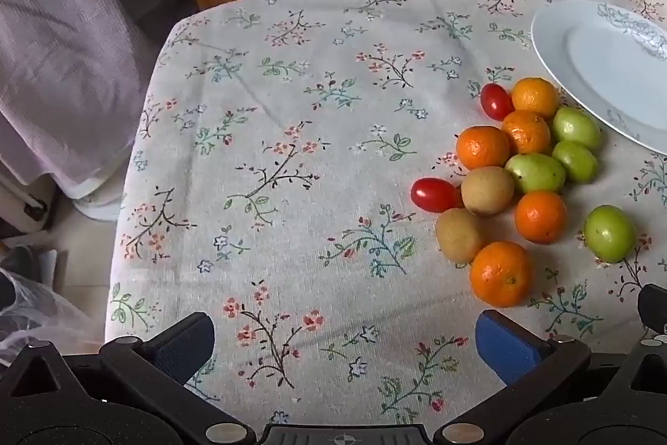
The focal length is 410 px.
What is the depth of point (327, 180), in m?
0.24
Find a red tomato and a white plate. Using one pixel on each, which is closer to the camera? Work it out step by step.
Red tomato: pixel (430, 194), depth ≈ 21.7 cm
White plate: pixel (626, 69), depth ≈ 26.9 cm
Compare the depths: 21.7 < 26.9
Closer: red tomato
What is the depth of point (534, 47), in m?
0.29
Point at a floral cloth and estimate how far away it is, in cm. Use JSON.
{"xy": [295, 113], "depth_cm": 27.9}
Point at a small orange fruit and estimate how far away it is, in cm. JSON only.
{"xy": [499, 275], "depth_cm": 17.6}
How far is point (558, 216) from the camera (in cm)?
19.1
